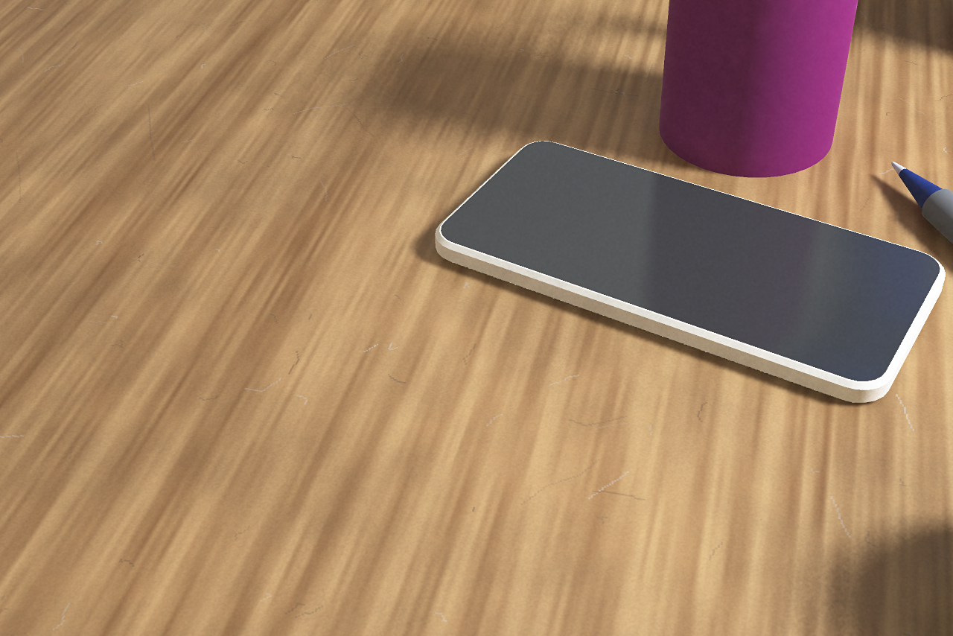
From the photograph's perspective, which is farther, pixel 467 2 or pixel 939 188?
pixel 467 2

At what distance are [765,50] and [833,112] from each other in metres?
0.05

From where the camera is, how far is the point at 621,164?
0.47 meters

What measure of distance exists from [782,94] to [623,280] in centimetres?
9.6

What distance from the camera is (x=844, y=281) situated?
42.0 centimetres

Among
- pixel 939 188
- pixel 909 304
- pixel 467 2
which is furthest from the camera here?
pixel 467 2

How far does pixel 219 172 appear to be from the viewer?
49.0cm

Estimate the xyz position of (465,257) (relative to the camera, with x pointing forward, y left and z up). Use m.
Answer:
(0.438, 0.004, 0.020)

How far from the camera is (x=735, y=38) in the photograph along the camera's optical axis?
1.476ft

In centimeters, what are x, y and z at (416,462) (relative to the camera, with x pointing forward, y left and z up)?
(37.3, 1.7, -4.1)

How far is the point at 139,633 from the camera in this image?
32.8cm

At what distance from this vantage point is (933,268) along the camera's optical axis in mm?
425

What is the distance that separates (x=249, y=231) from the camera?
46.0 centimetres

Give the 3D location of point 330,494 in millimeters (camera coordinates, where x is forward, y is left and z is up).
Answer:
(364, 40, -48)

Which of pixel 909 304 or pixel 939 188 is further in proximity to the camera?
pixel 939 188

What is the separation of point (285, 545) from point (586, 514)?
3.16 inches

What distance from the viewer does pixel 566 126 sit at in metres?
0.51

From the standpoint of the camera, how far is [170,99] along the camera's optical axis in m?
0.53

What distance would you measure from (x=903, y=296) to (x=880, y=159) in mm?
93

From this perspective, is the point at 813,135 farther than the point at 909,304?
Yes

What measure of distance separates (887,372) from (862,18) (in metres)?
0.24

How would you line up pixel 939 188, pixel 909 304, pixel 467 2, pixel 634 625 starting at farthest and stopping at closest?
pixel 467 2
pixel 939 188
pixel 909 304
pixel 634 625
